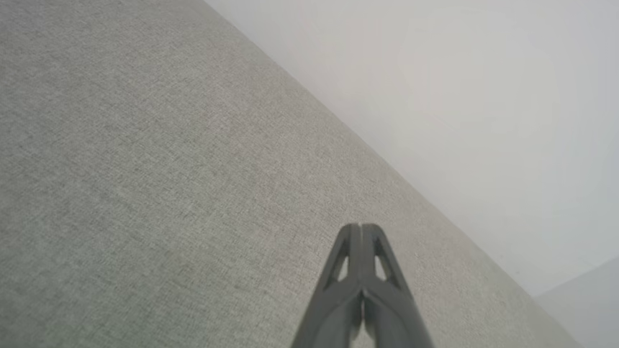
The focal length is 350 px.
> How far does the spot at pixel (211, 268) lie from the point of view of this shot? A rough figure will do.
It's 200 millimetres away.
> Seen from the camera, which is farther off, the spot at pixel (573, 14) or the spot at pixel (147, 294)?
It's the spot at pixel (573, 14).
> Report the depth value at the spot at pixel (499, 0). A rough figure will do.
It's 471 millimetres away.
